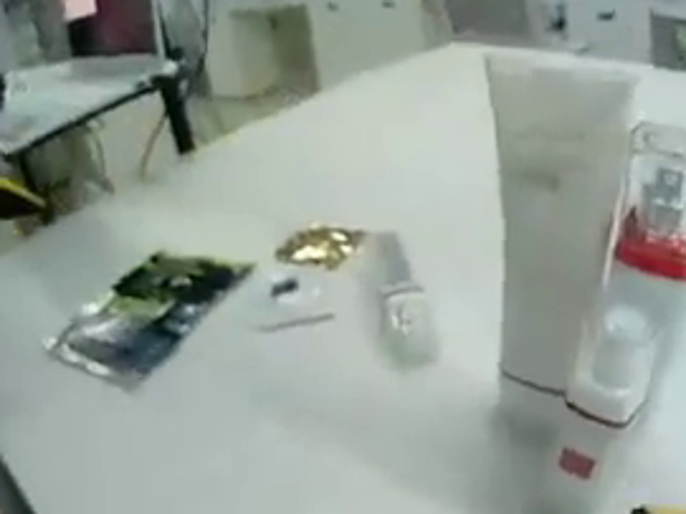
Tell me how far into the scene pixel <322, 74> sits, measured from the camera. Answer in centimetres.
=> approximately 306.1 cm
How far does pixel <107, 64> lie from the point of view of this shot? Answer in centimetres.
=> approximately 74.2 cm
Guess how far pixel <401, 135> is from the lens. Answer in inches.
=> approximately 26.8 in
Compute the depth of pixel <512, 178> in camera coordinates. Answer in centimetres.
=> approximately 21.5 cm
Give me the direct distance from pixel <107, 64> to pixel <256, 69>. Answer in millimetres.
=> approximately 2986 mm
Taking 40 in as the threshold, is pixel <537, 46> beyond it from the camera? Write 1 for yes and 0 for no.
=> 1
